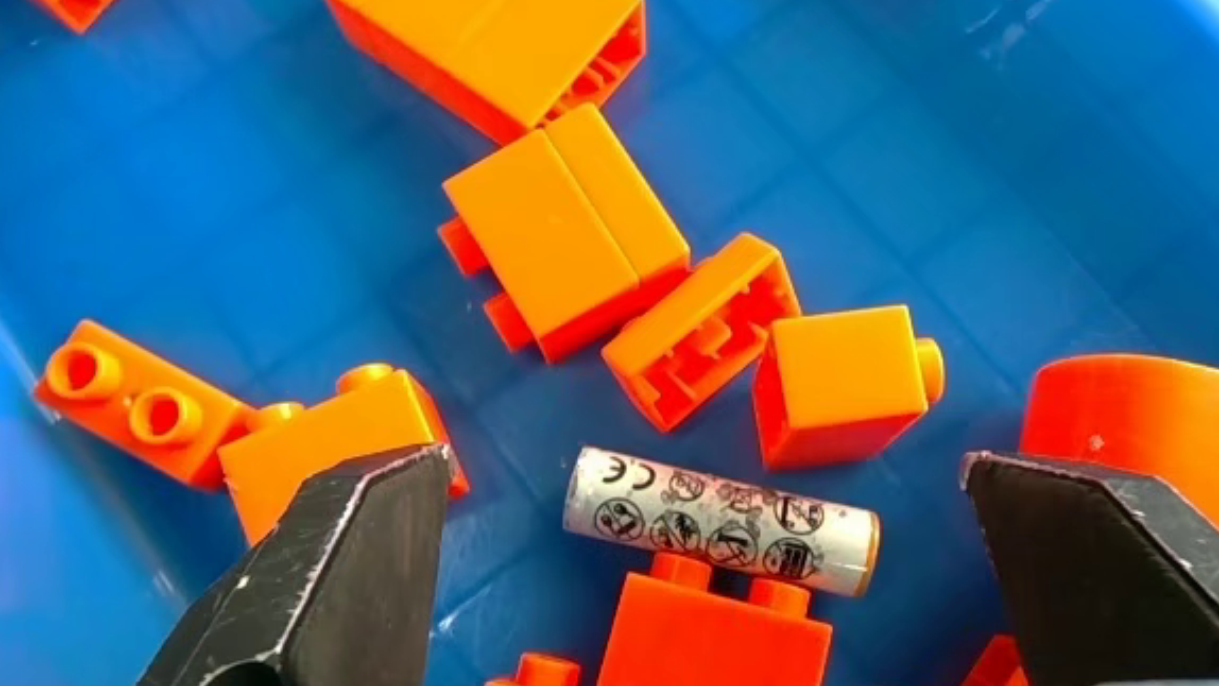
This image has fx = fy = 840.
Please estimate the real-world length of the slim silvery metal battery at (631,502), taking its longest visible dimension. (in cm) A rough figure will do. 5cm.
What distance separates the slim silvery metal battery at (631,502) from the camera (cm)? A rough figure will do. 13cm.
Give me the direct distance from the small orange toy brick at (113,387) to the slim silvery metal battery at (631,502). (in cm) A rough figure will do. 8cm.
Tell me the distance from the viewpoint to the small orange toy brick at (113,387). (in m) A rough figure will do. 0.13m.
